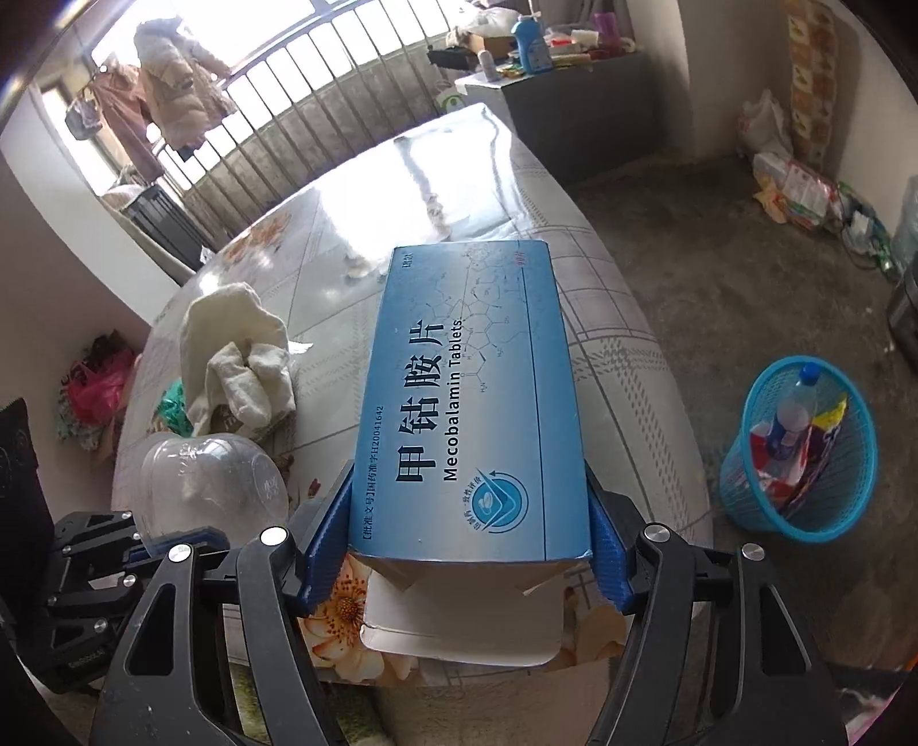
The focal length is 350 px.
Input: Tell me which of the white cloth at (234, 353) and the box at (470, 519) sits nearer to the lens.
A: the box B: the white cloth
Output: A
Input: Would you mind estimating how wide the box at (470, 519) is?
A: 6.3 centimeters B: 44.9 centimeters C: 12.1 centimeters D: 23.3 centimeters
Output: A
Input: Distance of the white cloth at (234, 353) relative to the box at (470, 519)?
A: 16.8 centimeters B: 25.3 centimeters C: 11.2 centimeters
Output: A
